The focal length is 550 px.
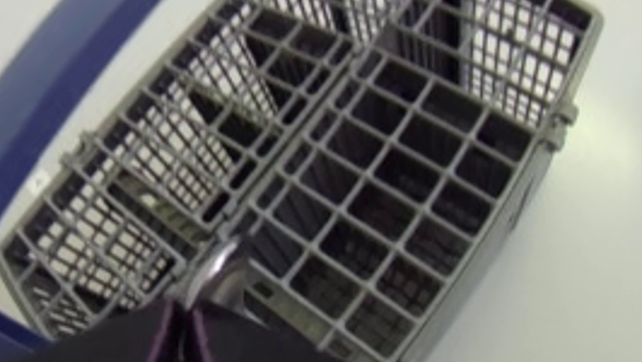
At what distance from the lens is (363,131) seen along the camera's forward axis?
0.18 meters

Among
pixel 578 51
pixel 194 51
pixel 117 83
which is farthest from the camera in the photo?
pixel 117 83

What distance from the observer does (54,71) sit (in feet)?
0.29

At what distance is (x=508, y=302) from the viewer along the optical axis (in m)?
0.26

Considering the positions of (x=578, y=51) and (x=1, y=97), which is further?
(x=578, y=51)

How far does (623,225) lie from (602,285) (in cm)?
3.6

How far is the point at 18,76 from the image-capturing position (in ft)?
0.29

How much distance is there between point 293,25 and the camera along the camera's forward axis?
21.0 cm

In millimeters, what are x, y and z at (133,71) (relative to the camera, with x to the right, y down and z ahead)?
(-136, -82, 380)

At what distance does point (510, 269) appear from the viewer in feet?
0.88

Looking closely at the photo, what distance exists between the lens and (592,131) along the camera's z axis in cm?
29.2

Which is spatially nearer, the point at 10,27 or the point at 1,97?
the point at 1,97

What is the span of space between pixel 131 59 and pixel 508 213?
0.31 metres

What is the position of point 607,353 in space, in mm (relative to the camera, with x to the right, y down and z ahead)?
(149, 84, 240)

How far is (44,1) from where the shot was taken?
450mm

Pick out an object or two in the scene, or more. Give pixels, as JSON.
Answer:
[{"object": "thin metal utensil", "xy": [223, 271]}]

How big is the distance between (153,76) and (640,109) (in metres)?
0.28

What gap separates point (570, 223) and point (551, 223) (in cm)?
1.1
